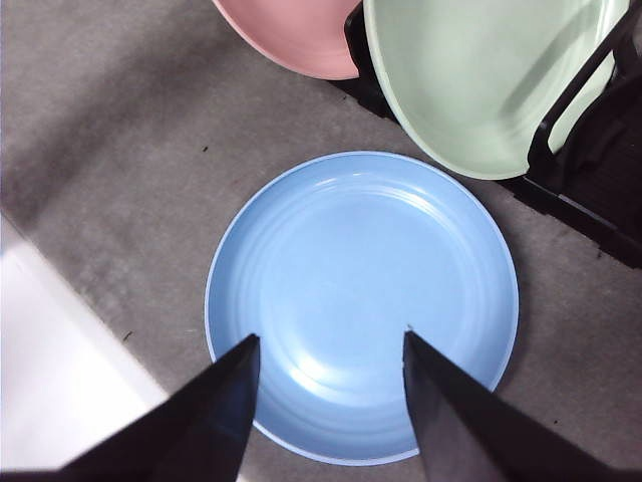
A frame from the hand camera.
> Checking: how far is the green plate near (482, 81) from my camera right now?
[A] 290 millimeters [B] 439 millimeters [C] 664 millimeters [D] 191 millimeters
A
> How far apart are the jaw tips and the white strip near (55, 382)?
[A] 512 millimeters [B] 181 millimeters [C] 860 millimeters [D] 305 millimeters
D
> Move the end effector until it points at the green plate near (482, 81) — how far in each direction, sideways and vertical?
[A] left: 97 millimeters, down: 61 millimeters [B] left: 97 millimeters, up: 61 millimeters [C] right: 97 millimeters, up: 61 millimeters [D] right: 97 millimeters, down: 61 millimeters
C
> Is the target, the blue plate near (361, 302), left or right of where the fingers are?
[A] left [B] right
B
> The blue plate near (361, 302) — depth?
[A] 166 millimeters [B] 90 millimeters [C] 564 millimeters [D] 306 millimeters
D
